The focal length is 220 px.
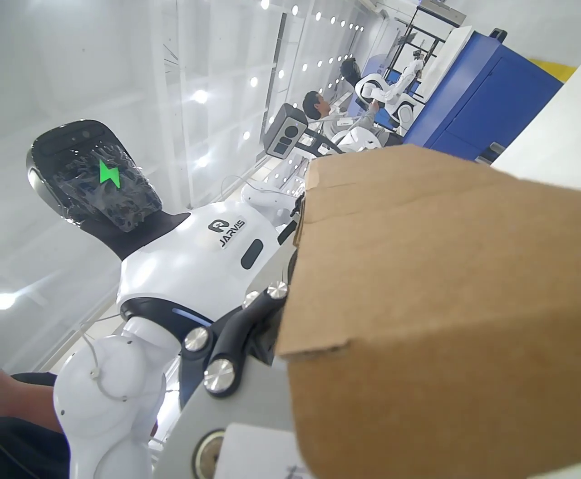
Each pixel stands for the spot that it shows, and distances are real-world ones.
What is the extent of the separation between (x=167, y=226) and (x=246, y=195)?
228mm

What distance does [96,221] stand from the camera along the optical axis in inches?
14.75

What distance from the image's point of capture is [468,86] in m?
0.76

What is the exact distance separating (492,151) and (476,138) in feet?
0.27

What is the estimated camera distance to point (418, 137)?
3.436 feet

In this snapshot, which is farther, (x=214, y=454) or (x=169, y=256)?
(x=169, y=256)

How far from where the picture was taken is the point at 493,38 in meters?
0.70

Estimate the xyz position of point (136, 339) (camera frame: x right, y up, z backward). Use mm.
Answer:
(-241, -168, -306)

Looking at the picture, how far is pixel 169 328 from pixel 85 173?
30.3 cm

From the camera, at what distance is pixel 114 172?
1.248ft

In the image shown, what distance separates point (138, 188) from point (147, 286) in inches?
7.91

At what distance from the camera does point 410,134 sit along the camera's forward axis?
120.5 cm

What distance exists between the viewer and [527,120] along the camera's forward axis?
0.73m

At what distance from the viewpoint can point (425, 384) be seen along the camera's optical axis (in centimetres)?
4.5

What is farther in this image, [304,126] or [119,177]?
[119,177]

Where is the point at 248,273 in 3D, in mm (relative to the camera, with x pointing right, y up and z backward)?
(-83, -78, -374)

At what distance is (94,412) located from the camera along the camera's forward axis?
22.2cm

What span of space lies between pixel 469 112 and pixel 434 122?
144 mm

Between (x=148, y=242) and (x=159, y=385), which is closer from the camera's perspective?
(x=159, y=385)

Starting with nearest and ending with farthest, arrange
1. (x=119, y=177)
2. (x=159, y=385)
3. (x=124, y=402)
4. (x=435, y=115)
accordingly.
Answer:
(x=124, y=402), (x=159, y=385), (x=119, y=177), (x=435, y=115)

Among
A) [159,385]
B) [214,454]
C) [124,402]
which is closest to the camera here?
[214,454]

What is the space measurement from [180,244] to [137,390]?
214 millimetres

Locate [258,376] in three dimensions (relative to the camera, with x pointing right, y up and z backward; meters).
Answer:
(-0.011, -0.042, -0.060)
